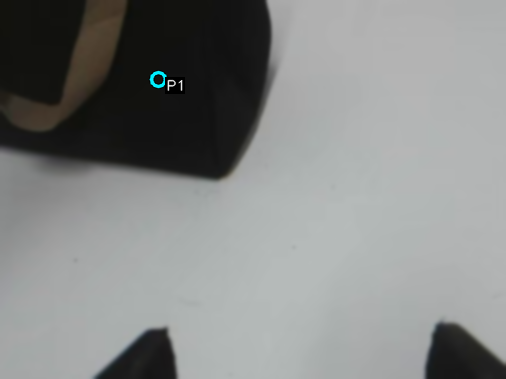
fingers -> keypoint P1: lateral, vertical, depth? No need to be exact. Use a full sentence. From the current fingertip position, keypoint P1 is reached by moving 9 centimeters to the left, 2 centimeters up and 30 centimeters forward.
